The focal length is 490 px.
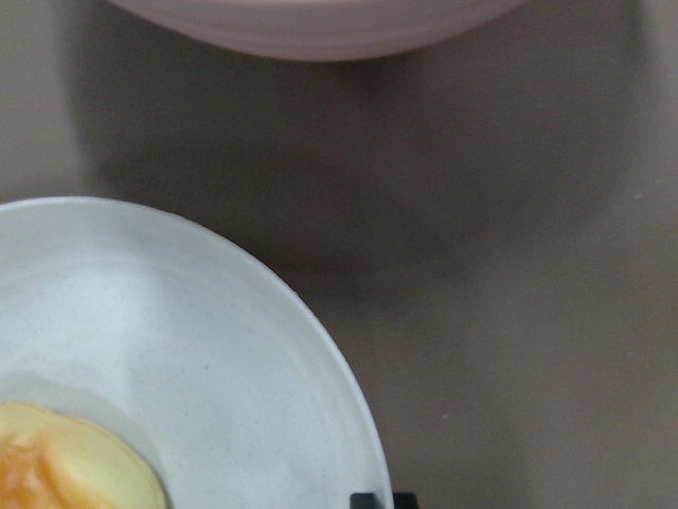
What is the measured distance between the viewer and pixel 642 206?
0.163m

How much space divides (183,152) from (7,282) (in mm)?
70

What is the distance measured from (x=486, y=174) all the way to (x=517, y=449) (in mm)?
92

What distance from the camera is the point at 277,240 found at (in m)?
0.166

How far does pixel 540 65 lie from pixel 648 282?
3.19 inches

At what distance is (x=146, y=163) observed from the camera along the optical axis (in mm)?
168

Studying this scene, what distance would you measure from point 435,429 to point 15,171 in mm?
170

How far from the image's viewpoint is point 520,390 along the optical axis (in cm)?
16.3

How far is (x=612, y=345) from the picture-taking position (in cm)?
16.2

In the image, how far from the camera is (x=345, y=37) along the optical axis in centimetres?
12.6

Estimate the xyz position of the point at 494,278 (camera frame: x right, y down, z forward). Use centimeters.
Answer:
(5.2, 0.9, 16.4)

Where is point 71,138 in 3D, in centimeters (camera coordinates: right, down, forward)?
(-9.3, -4.0, 17.0)

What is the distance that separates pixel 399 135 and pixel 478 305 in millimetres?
63

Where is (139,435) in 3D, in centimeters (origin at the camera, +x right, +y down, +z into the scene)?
(-6.7, 6.1, 16.4)

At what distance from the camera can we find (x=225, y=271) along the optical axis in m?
0.154

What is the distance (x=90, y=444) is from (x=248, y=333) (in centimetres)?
6.2

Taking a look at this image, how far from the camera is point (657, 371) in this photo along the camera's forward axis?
16.2 centimetres

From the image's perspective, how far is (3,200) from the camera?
0.557 ft
